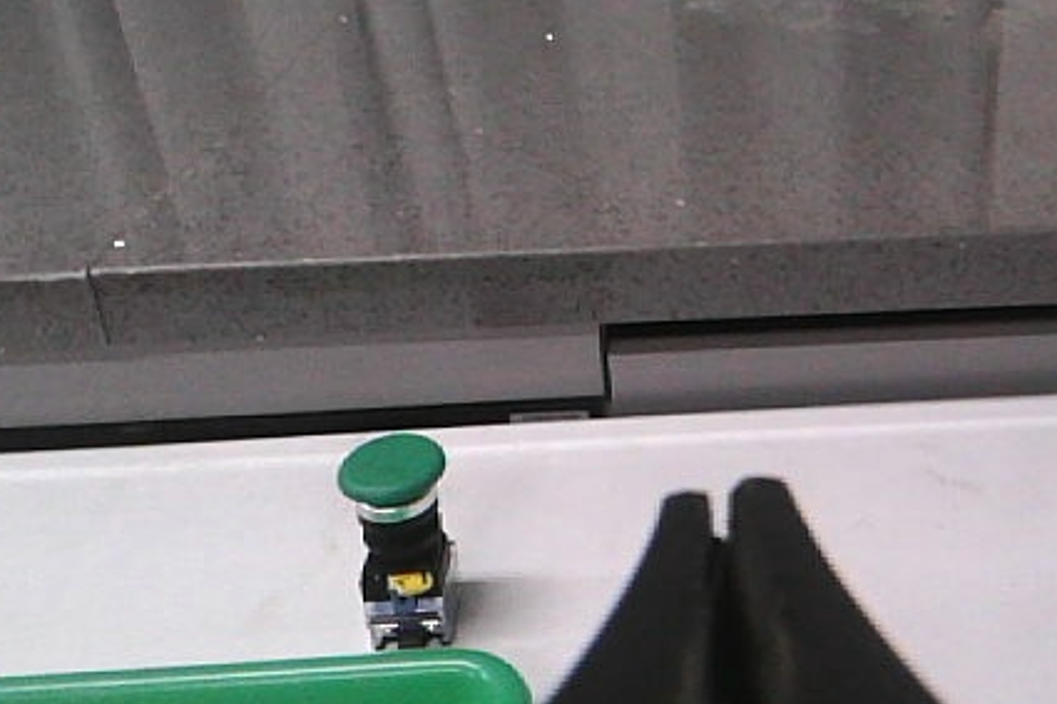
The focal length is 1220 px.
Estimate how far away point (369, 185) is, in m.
0.636
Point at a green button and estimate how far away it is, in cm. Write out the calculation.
Position in the image: (399, 468)
Edges: (339, 470), (441, 470)
Apparent size = 441 − 339 = 102 px
True size ≈ 3.8 cm
Depth = focal length × true size / apparent size = 1220 × 3.8 / 102 = 45.5 cm
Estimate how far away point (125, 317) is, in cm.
56.1
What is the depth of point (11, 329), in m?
0.561
